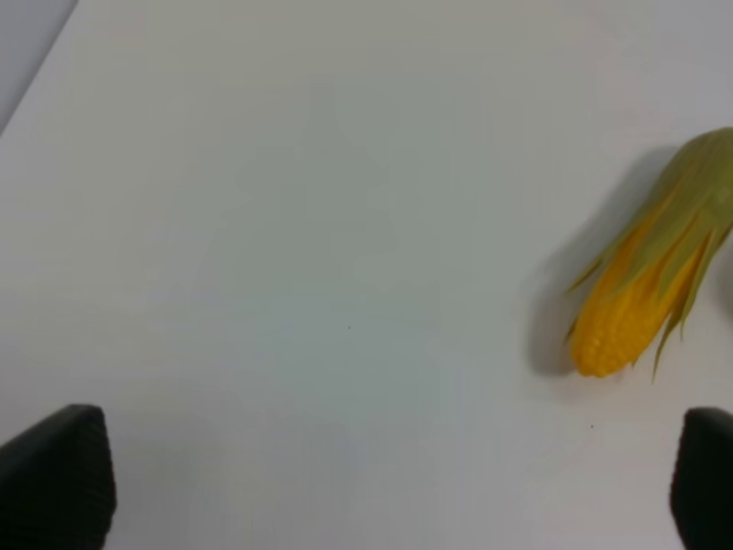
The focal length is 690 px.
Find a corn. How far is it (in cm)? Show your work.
Location: (657, 260)
Edge pixels: (622, 231), (702, 277)
Span in pixels = √((702 - 622)² + (277 - 231)²) = 92 px
Physical span ≈ 4.7 cm
Depth = focal length · physical span / span in pixels = 690 · 4.7 / 92 = 35.2 cm
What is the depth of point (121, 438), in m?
0.354
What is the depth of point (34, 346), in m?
0.380
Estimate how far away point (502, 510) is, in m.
0.344
